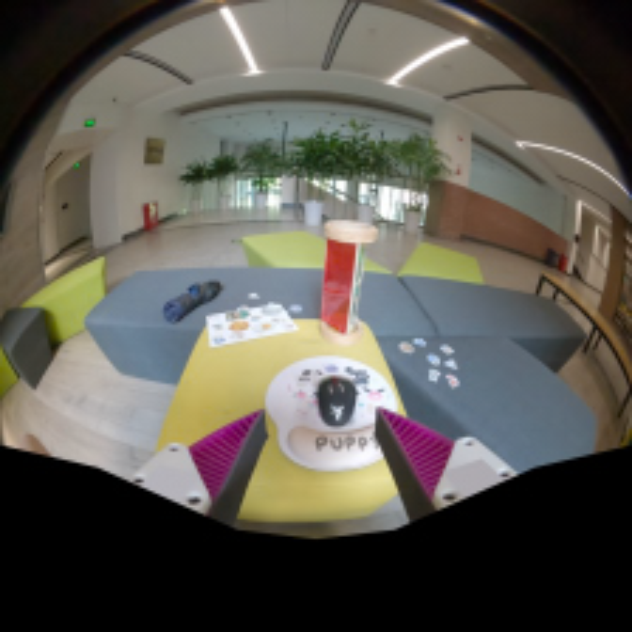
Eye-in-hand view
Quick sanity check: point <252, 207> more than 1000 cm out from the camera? no
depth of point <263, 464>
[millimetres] roughly 298 mm
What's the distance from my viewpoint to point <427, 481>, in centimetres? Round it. roughly 7 cm
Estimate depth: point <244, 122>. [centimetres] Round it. roughly 500 cm
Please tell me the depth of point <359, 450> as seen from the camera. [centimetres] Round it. roughly 30 cm
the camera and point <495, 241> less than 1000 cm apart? yes
